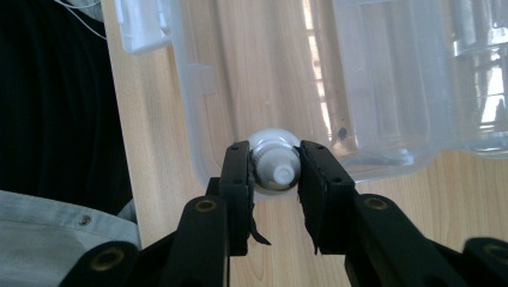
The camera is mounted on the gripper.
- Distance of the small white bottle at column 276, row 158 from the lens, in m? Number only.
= 0.096
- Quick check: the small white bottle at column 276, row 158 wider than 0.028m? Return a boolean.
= false
